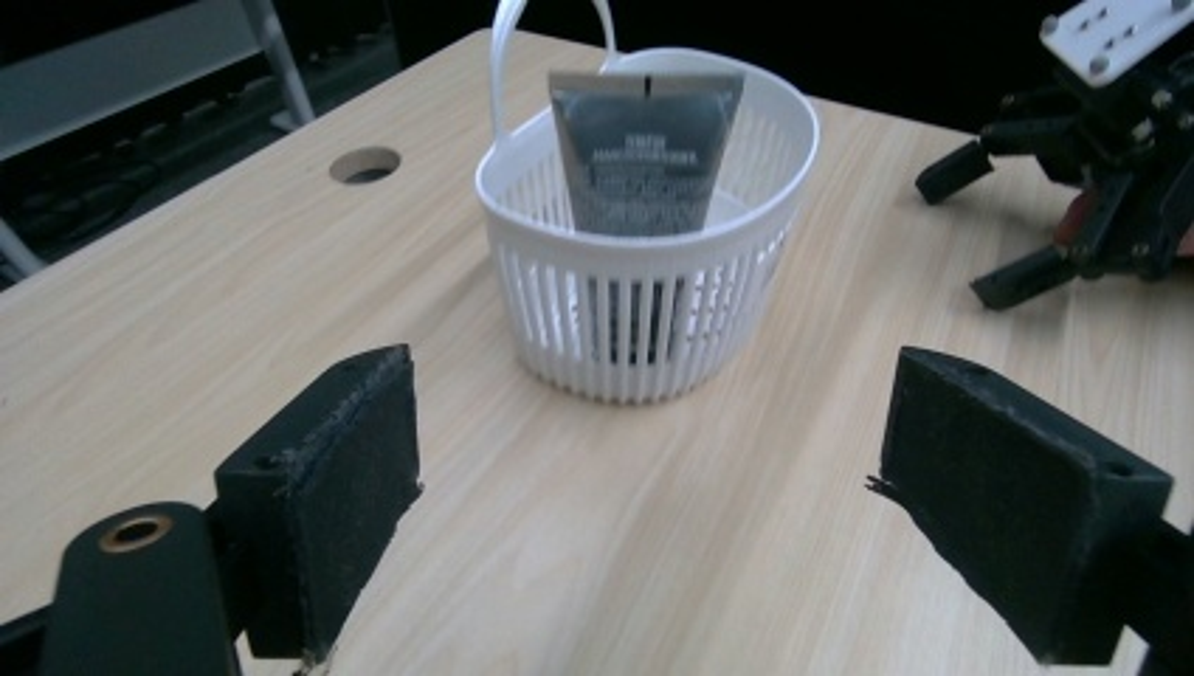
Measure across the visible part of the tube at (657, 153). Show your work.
Physical size ≈ 5.9 cm
Opposite edges: (561, 153), (722, 153)
Apparent size = 722 - 561 = 161 px
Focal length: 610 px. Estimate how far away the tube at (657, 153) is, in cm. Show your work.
Distance = focal length · physical size / apparent size = 610 · 5.9 / 161 = 22.4 cm
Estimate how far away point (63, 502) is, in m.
0.255
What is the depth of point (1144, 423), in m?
0.275
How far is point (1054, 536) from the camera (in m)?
0.067
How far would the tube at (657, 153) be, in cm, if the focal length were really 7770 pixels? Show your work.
Distance = focal length · physical size / apparent size = 7770 · 5.9 / 161 = 284.7 cm
